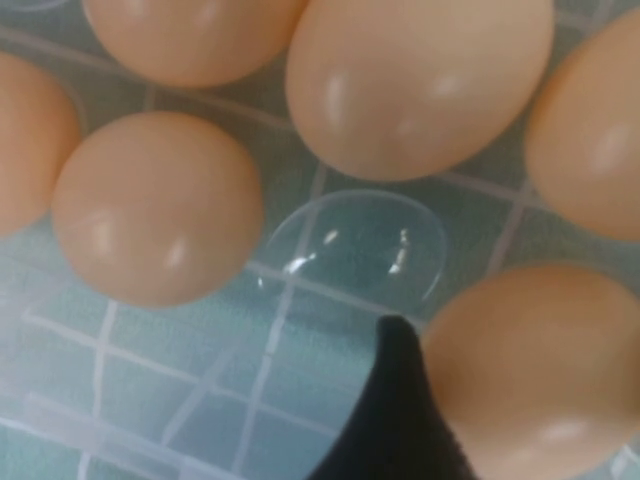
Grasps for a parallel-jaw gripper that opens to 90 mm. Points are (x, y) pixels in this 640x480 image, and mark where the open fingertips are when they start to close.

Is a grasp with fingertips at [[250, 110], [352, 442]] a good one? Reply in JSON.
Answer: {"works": false, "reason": "slips"}

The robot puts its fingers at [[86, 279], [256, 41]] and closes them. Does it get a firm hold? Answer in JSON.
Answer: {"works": true}

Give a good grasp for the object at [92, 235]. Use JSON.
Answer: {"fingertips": [[125, 71], [252, 308]]}

